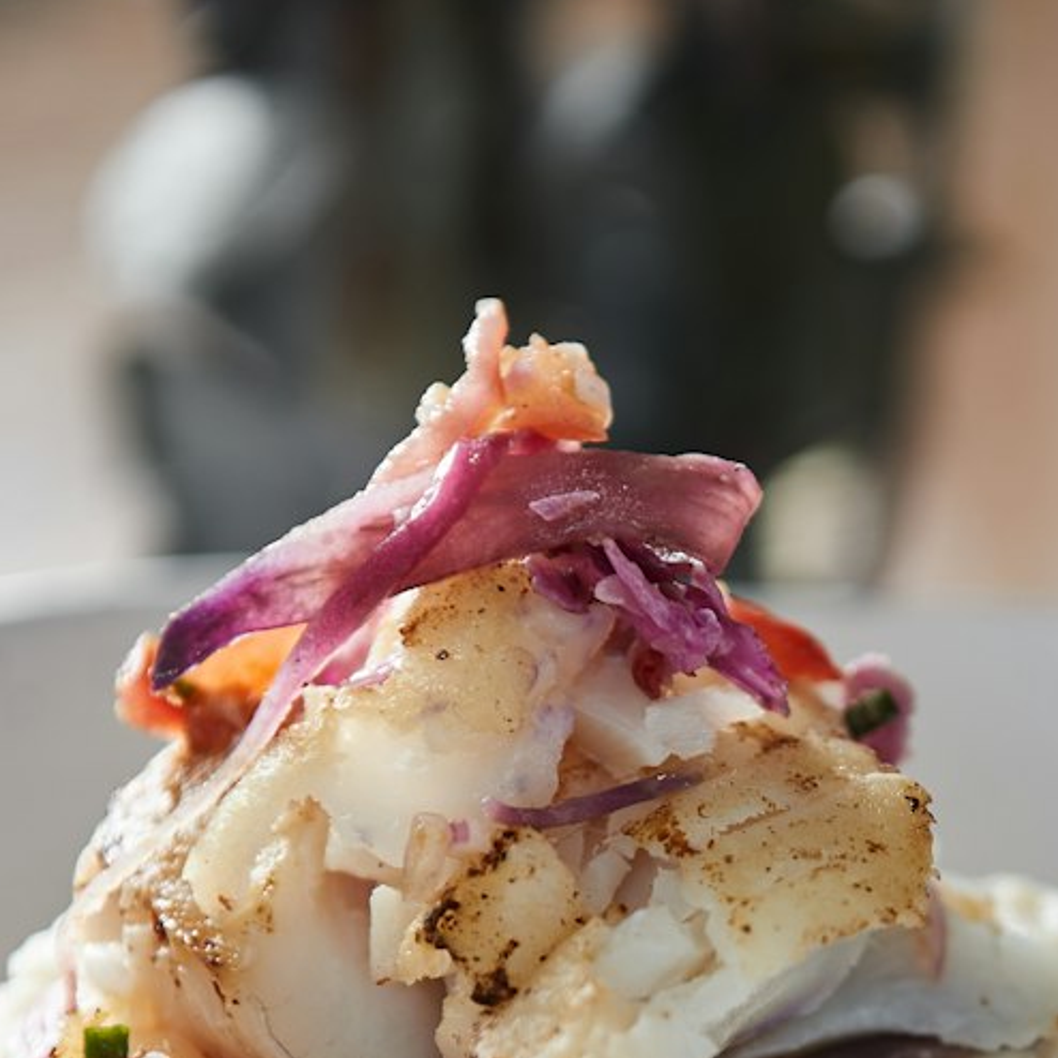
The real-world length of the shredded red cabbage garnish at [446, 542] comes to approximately 0.044 m.
